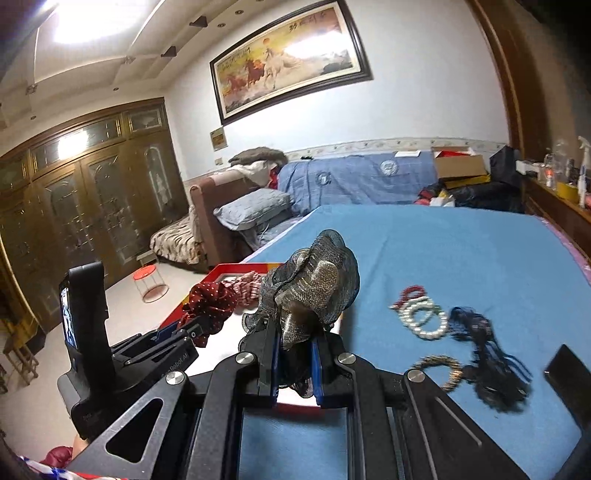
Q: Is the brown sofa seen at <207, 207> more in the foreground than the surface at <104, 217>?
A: Yes
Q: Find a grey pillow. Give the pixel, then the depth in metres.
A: <255, 207>, 1.76 m
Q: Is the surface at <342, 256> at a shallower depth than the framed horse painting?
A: Yes
